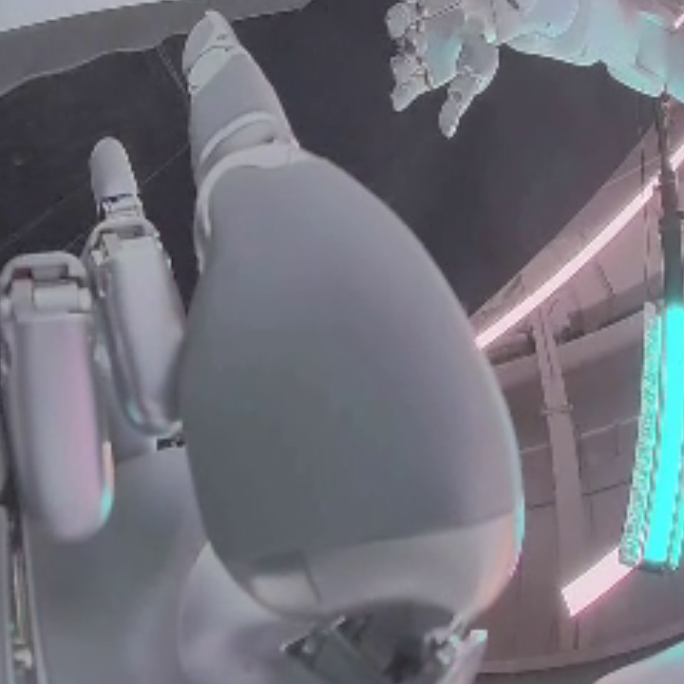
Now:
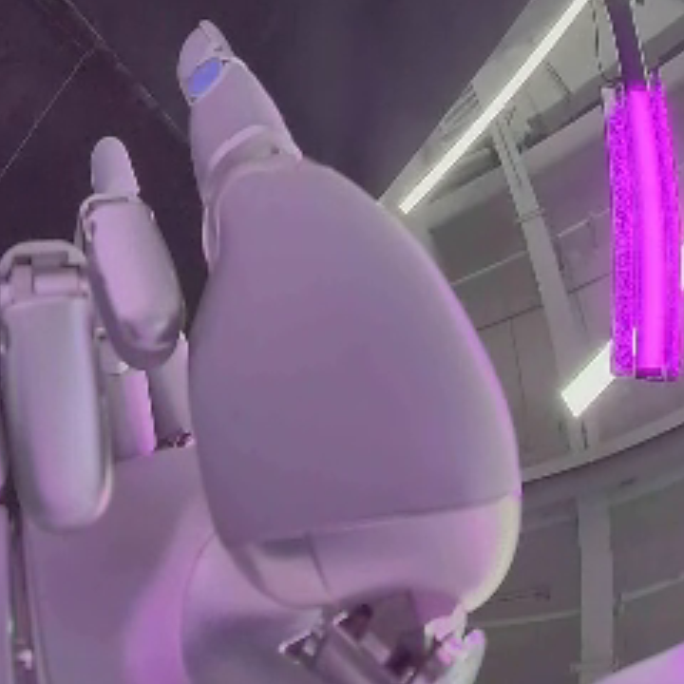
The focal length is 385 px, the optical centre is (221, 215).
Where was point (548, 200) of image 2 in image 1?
[576, 399]
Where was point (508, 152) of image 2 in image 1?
[545, 342]
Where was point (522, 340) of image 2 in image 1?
[529, 532]
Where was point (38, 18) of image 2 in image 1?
[159, 99]
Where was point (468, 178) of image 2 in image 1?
[503, 358]
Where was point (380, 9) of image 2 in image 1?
[454, 184]
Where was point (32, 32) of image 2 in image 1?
[151, 110]
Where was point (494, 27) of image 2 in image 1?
[553, 221]
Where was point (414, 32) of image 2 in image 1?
[481, 212]
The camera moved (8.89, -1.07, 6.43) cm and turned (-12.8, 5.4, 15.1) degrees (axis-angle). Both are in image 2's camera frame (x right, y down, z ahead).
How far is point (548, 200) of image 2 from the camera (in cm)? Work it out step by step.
Same point in image 1: (576, 399)
Lens distortion: too large to triangulate
Depth ≈ 225.7 cm
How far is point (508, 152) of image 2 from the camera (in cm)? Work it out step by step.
Same point in image 1: (545, 342)
Lens distortion: too large to triangulate
Depth ≈ 243.5 cm
